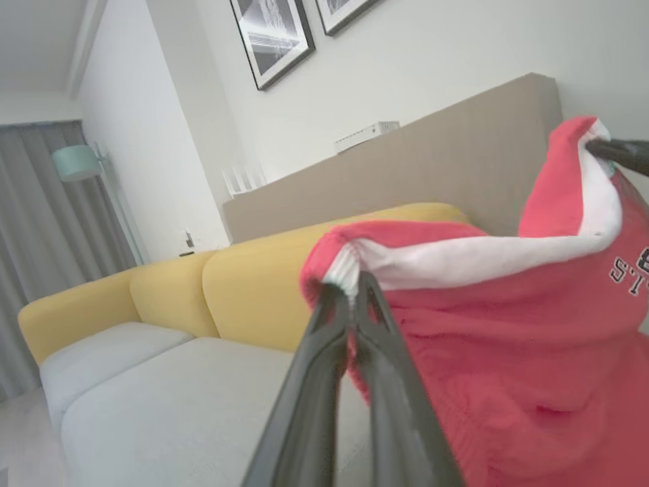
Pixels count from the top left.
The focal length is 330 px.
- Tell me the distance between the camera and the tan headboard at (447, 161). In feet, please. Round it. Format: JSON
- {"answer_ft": 3}
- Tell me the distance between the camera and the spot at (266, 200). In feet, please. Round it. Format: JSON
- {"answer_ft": 5}
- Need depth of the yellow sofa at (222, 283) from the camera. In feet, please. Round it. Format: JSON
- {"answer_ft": 4}
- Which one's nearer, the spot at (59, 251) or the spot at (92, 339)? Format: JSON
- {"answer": "spot at (92, 339)"}
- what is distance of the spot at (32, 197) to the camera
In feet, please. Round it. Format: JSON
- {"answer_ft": 9}
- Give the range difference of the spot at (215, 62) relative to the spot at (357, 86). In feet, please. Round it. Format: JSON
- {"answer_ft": 2}
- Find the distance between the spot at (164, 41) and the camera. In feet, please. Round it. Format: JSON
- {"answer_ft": 6}
